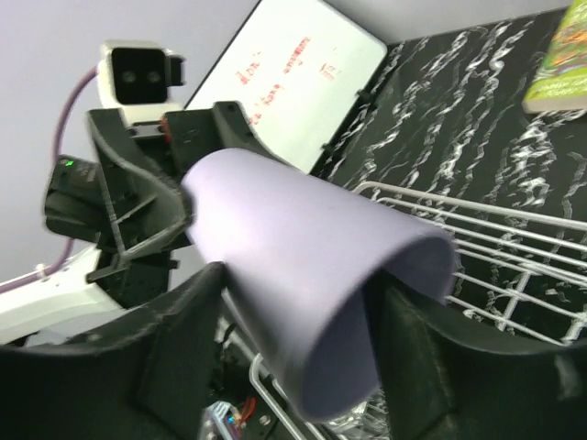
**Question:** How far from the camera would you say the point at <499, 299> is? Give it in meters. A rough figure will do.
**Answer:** 0.42 meters

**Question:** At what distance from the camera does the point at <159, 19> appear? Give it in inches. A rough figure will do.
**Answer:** 27 inches

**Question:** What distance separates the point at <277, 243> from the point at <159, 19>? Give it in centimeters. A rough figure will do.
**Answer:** 73 centimeters

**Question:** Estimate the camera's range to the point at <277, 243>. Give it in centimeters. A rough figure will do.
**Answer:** 12 centimeters

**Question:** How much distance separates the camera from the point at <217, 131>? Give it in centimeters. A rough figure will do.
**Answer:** 28 centimeters

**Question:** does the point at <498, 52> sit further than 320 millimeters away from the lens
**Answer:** yes

